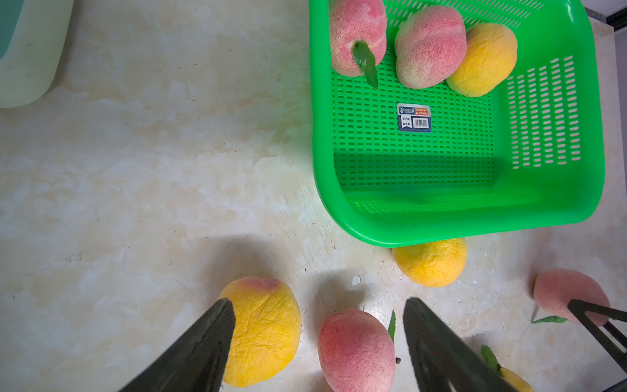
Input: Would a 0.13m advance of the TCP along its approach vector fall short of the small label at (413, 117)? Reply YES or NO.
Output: YES
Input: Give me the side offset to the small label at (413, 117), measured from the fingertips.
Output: 0.129m right
